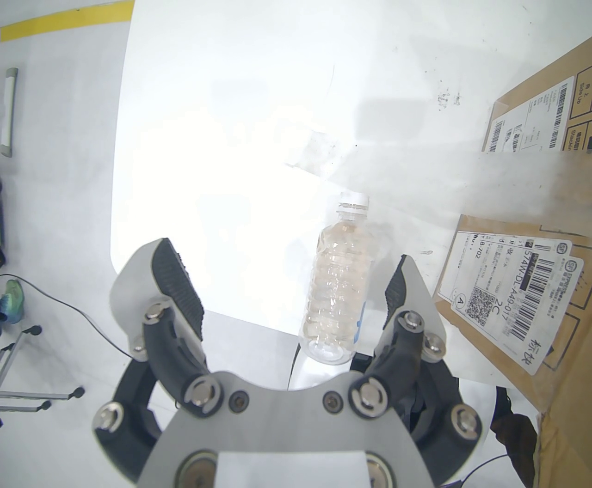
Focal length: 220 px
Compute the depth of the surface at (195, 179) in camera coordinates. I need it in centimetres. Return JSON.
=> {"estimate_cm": 28.6}
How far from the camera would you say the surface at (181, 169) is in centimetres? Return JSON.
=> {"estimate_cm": 28.7}
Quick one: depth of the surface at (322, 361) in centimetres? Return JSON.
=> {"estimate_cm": 23.1}
